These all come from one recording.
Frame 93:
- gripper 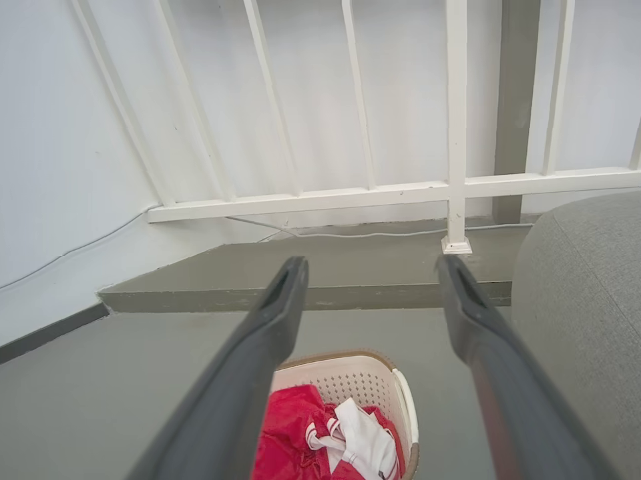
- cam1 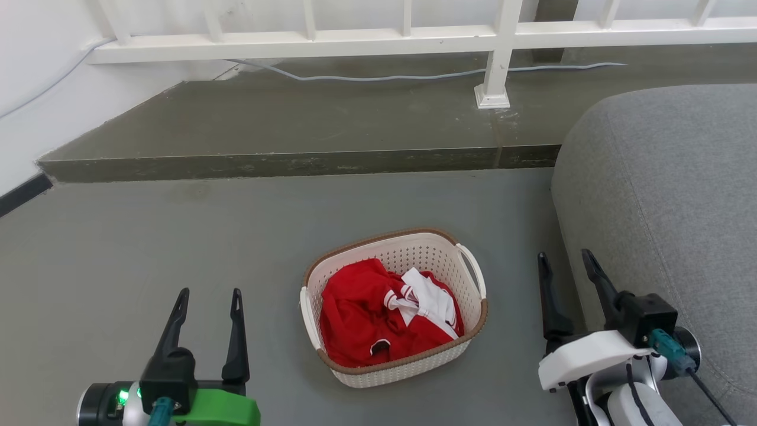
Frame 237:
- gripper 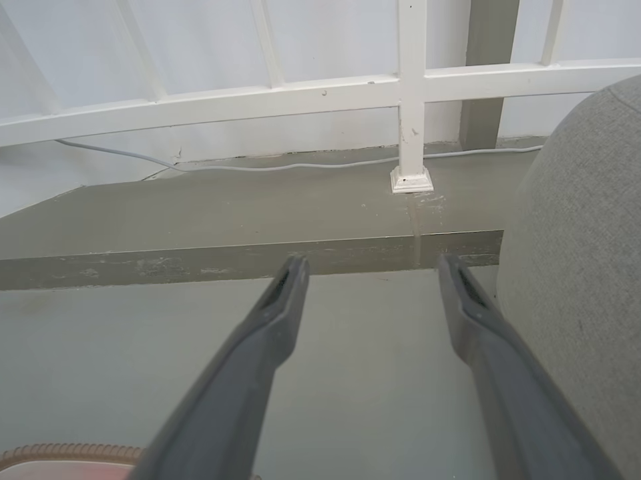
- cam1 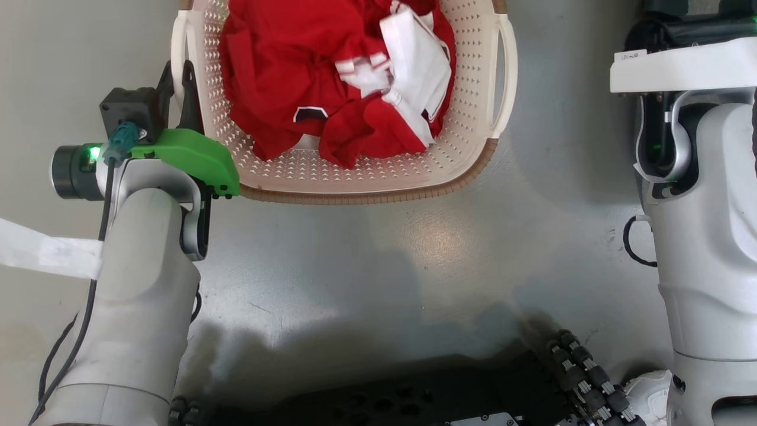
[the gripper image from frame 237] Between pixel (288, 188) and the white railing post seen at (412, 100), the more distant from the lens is pixel (288, 188).
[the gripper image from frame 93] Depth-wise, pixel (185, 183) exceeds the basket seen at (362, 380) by 0.48 meters.
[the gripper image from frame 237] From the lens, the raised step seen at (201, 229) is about 0.59 meters away.
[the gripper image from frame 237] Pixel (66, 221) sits 0.70 meters from the camera.
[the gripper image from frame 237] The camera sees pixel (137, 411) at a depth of 0.43 meters.
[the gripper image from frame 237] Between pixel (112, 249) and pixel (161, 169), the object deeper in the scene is pixel (161, 169).
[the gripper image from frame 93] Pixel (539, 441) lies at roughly 0.05 meters from the camera.
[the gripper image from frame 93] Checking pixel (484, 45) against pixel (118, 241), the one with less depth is pixel (484, 45).
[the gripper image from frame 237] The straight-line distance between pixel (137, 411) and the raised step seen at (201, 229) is 0.28 meters.
